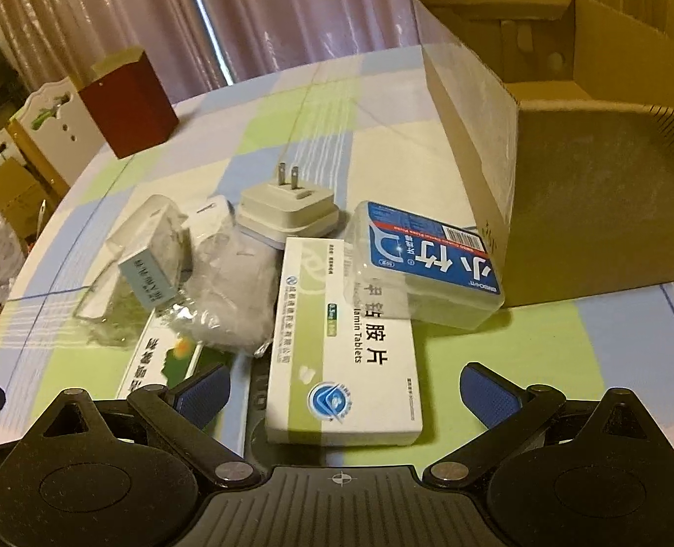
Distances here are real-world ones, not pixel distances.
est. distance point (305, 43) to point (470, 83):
54.3in
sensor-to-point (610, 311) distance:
7.1in
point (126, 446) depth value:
2.3in
